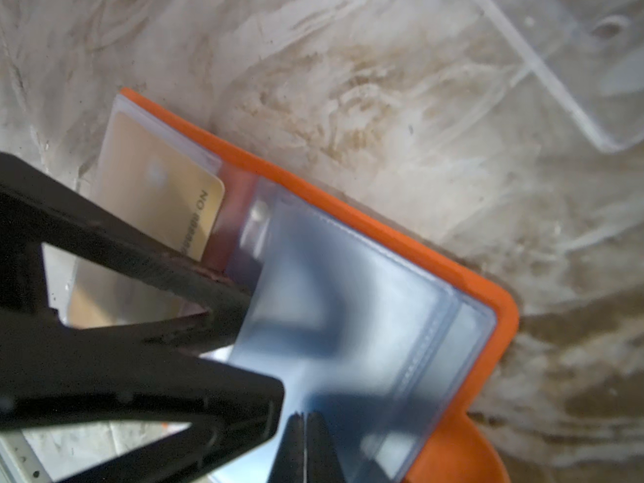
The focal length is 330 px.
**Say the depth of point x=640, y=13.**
Approx. 6.8 cm.

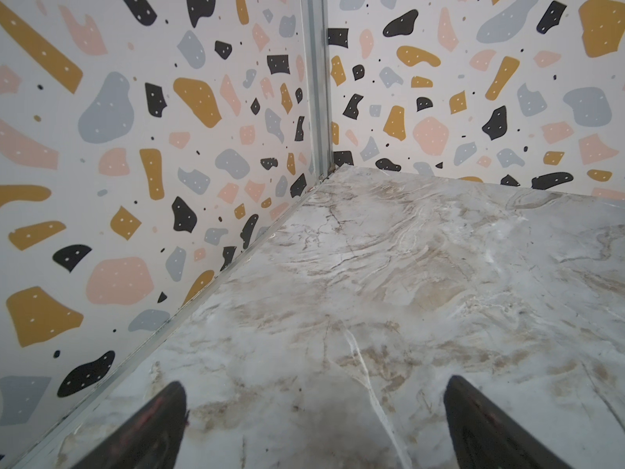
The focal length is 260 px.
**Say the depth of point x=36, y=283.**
Approx. 21.7 cm.

